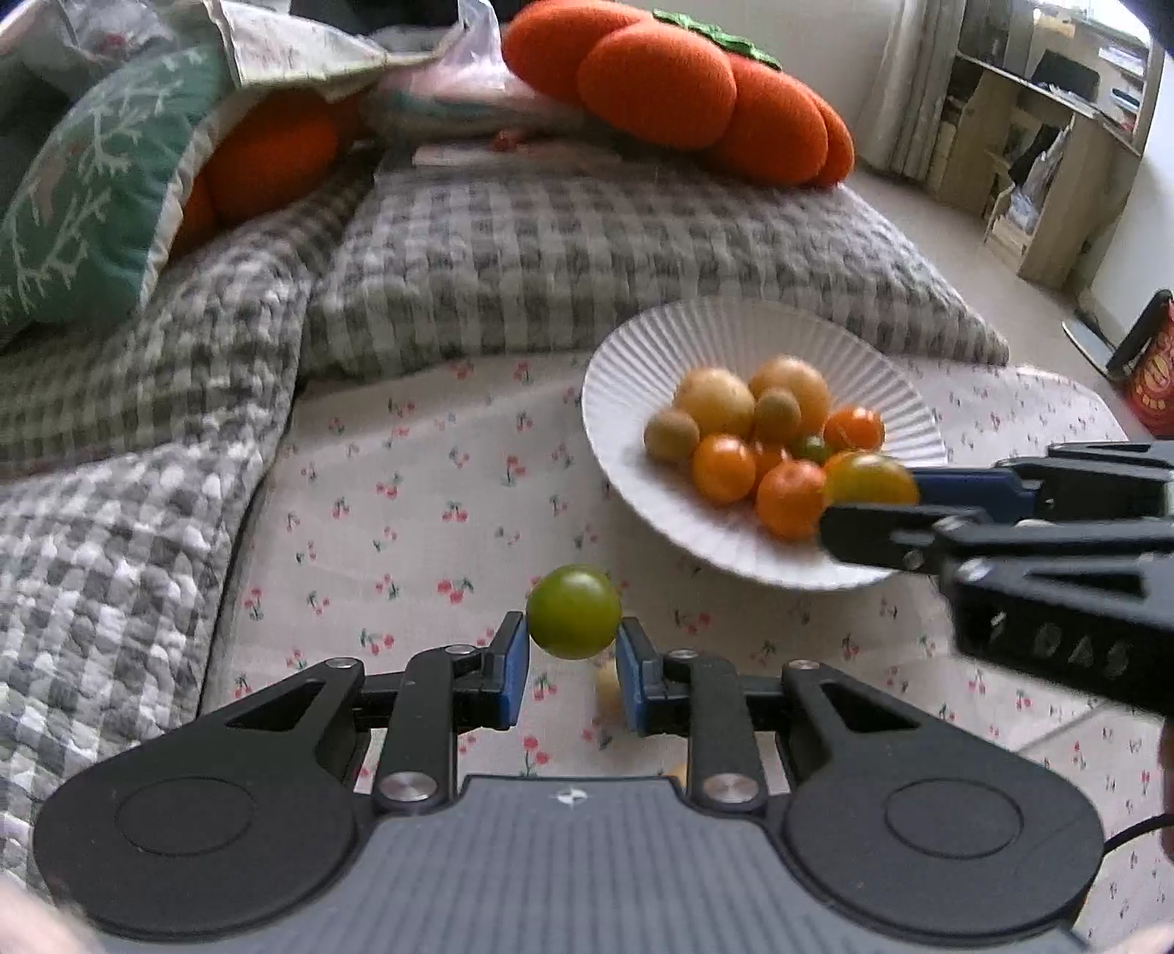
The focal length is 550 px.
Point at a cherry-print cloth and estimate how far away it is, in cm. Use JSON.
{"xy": [410, 514], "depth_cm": 28.9}
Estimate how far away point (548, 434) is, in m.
0.319
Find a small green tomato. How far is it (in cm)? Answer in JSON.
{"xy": [574, 610], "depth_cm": 14.5}
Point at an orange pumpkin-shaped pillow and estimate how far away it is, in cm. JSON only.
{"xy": [682, 95], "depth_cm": 32.9}
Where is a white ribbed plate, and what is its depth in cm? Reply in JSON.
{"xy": [660, 351], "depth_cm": 32.1}
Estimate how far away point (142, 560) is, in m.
0.213
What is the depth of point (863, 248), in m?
0.366
